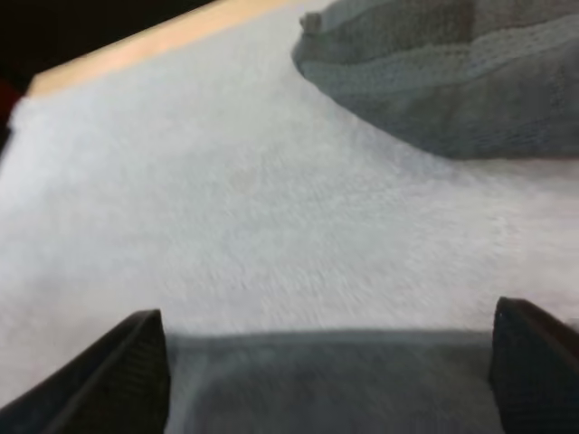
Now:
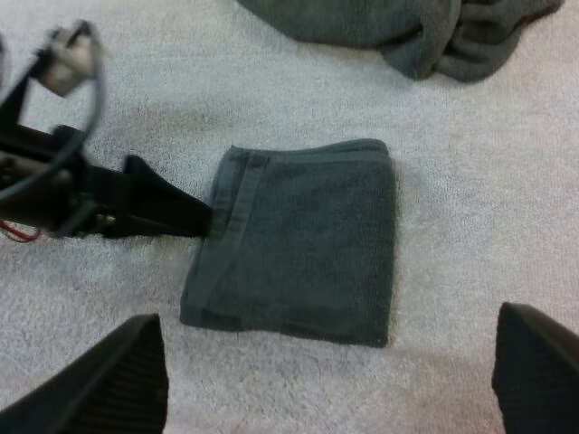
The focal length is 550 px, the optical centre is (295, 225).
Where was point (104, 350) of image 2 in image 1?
on the gripper
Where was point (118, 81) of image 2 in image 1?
[214, 249]
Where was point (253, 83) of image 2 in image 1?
[390, 237]
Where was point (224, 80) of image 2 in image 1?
[347, 234]
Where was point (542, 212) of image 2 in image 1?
out of view
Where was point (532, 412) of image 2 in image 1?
on the gripper
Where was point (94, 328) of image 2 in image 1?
out of view
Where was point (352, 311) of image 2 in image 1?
out of view
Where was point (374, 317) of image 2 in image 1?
out of view
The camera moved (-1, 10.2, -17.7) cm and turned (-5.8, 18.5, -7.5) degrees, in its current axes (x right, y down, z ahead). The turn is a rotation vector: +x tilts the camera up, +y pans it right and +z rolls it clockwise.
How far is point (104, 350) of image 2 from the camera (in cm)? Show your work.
Same point in image 1: it moves with the camera, so can't triangulate
Depth by eye ≈ 9.1 cm
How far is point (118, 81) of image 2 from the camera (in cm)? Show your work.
Same point in image 1: (214, 249)
Lens distortion: small
Corrected for the turn = (214, 249) rotated by (5.8, -18.5, 7.5) degrees = (17, 168)
Parallax in x = 17 − 118 = -101 px
Pixels from centre = 17 − 295 = -278 px
Depth = (focal length × move right − pixels from centre × move ahead) / parallax = (550 × (-1) − (-278) × (-17.7)) / (-101) = (-550 − 4920.6) / (-101) = -5470.6 / (-101) = 54.2 cm
